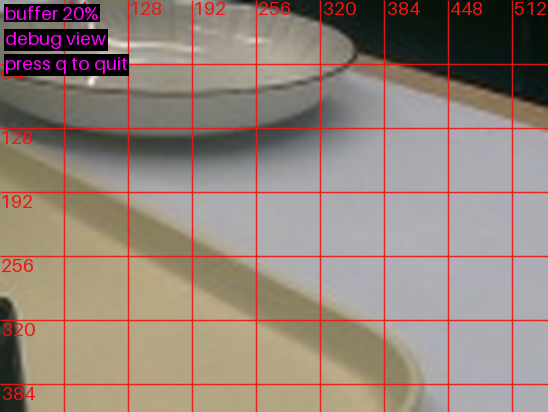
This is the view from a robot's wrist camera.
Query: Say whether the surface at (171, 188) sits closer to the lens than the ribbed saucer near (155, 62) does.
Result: yes
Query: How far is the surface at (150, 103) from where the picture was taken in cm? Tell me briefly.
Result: 36.0 cm from the camera.
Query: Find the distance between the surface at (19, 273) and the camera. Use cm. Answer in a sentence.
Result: I'd say 27.8 cm.
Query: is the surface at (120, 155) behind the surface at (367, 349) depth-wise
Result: yes
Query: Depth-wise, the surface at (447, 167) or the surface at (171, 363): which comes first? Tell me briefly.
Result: Should be the surface at (171, 363).
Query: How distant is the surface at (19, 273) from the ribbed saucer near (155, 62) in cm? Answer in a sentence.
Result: The distance is about 23.0 cm.
